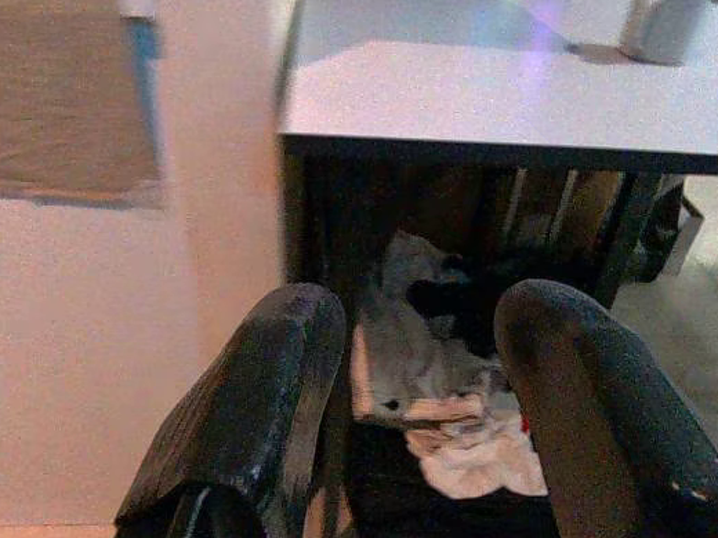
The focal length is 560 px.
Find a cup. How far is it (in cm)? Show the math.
Pixel: (667, 11)
Edges: (631, 10), (697, 28)
Size in the image = √((697 - 631)² + (28 - 10)²) = 68 px
True size ≈ 6.9 cm
Depth = focal length × true size / size in the image = 560 × 6.9 / 68 = 56.8 cm
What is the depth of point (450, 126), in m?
0.41
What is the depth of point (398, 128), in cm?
40.4
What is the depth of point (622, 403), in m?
0.07
